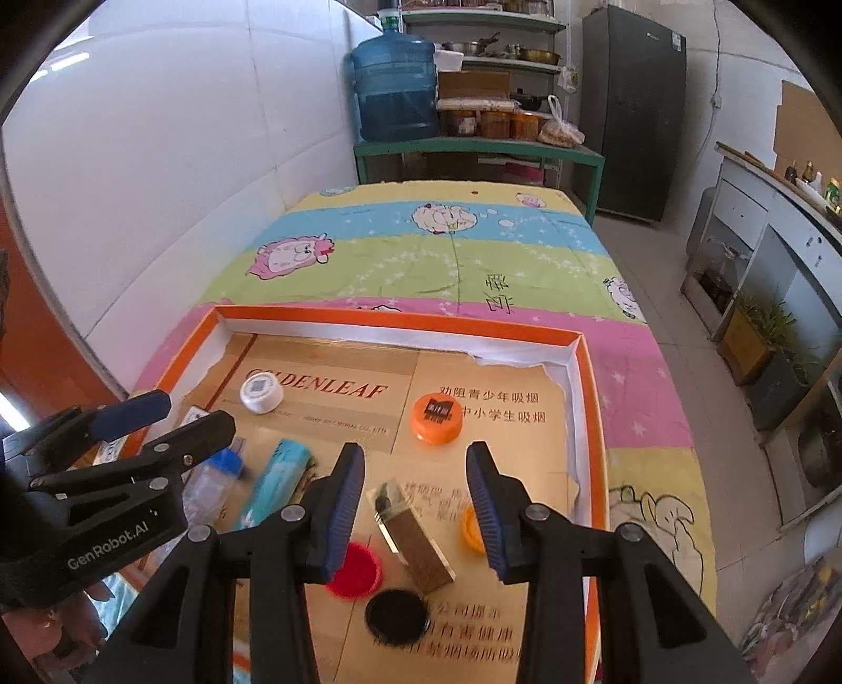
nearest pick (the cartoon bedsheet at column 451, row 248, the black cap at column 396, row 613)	The black cap.
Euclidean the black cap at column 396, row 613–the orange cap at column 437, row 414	111mm.
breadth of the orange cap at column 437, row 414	29mm.
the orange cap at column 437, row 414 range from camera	184mm.
